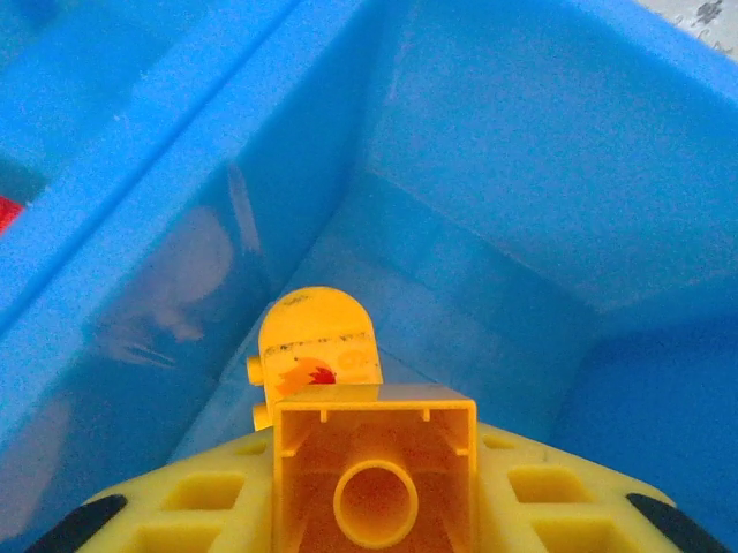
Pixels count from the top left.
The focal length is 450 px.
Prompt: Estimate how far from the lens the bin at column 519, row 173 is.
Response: 15.7 centimetres

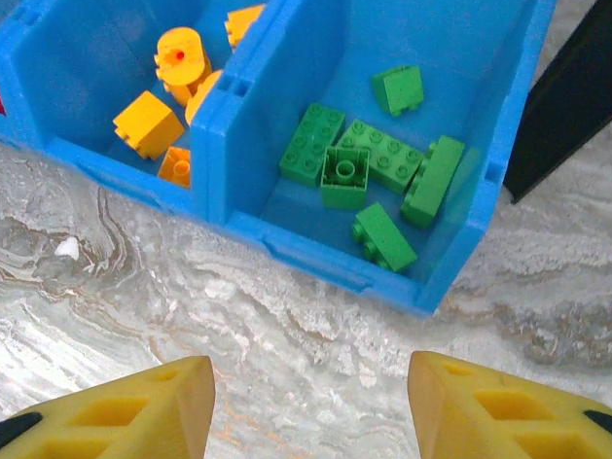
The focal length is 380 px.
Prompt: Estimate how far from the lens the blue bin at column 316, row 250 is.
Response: 23.9 centimetres

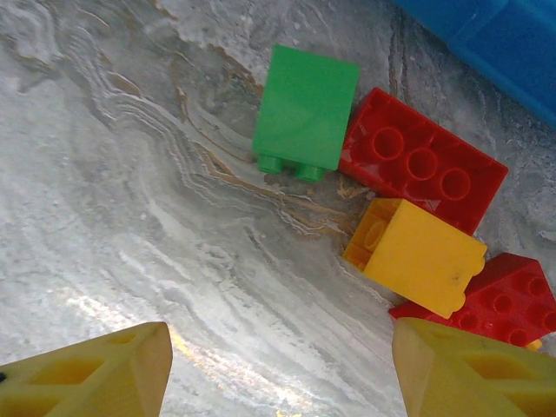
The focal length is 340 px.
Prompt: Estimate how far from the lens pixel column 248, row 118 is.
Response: 14.9 centimetres

